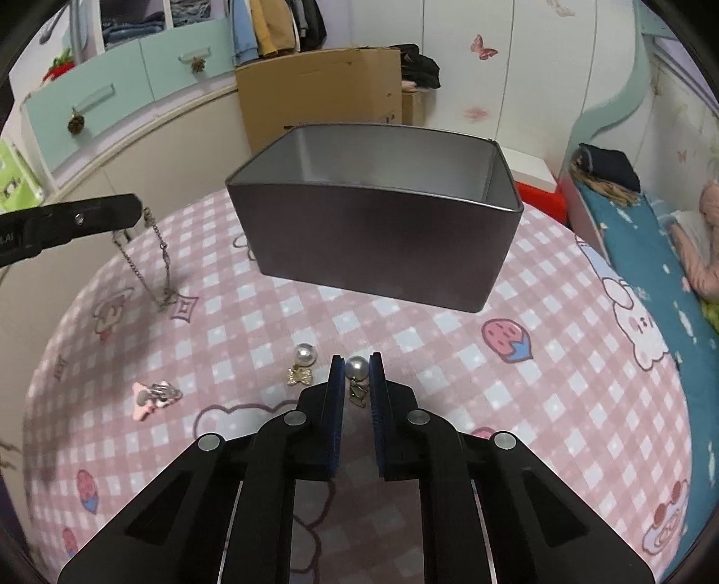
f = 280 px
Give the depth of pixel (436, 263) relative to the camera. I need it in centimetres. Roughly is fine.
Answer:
Measured from the camera, pixel (436, 263) is 13 centimetres away.
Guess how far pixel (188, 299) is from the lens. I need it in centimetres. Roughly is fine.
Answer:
Seen from the camera, pixel (188, 299) lies at a depth of 17 centimetres.
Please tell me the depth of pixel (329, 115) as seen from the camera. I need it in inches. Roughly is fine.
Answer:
From the viewpoint of this photo, pixel (329, 115) is 26 inches away.
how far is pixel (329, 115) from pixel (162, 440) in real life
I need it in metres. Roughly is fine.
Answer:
Going straight from pixel (162, 440) to pixel (329, 115) covers 0.80 metres.
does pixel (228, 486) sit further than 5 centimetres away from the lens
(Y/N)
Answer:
Y
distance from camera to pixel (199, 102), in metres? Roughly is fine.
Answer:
In camera coordinates, pixel (199, 102) has a depth of 0.57 metres.
